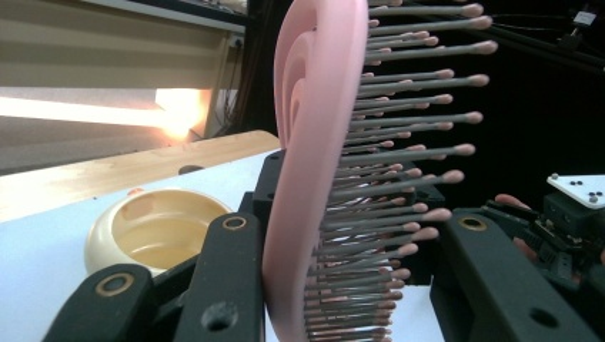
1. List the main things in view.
Pink hairbrush, black gripper fingers, cream bowl, white tabletop
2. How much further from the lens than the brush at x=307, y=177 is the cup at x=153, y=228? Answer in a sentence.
It's 18.7 cm deeper.
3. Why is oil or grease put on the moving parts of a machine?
It reduces friction and wear between the parts.
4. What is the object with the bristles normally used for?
It is used for brushing and detangling hair.
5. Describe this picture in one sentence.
A pink hairbrush with grey, pink-tipped bristles is held upright between black gripper fingers, with a cream-coloured bowl on a white table behind it.
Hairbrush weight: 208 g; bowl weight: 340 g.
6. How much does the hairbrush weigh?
The hairbrush weighs 208 g.
